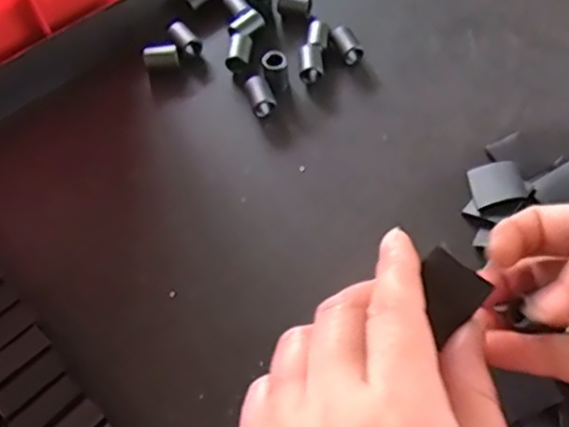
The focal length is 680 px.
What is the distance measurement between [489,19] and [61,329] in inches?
12.15

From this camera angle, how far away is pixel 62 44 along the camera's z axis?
423mm

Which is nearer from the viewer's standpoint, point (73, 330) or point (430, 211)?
point (73, 330)

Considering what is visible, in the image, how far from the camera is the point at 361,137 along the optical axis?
38.2cm

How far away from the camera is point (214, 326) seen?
32.8 centimetres

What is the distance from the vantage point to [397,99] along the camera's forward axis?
0.393 m

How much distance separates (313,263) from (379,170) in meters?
0.066

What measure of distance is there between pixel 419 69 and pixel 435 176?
7.8 cm

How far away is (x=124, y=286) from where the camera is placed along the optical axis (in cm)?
33.6

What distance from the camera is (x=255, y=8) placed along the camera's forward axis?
42.0cm

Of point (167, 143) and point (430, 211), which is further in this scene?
point (167, 143)

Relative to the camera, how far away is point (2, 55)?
1.334ft

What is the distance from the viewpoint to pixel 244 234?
35.5 cm

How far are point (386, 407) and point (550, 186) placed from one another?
201 millimetres

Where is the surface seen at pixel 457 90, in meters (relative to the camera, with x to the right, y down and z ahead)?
(0.101, -0.072, 0.393)

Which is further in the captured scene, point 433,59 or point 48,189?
point 433,59

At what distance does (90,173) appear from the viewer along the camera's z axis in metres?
0.376

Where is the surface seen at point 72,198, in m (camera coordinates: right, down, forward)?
(-0.111, -0.008, 0.364)

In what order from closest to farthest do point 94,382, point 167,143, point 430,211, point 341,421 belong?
1. point 341,421
2. point 94,382
3. point 430,211
4. point 167,143

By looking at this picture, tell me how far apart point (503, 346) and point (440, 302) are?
0.043 m

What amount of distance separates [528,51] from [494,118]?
5.8cm

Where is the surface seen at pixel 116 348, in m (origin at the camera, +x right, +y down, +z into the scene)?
(-0.076, 0.061, 0.314)

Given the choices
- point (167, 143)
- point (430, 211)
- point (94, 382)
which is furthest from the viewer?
point (167, 143)
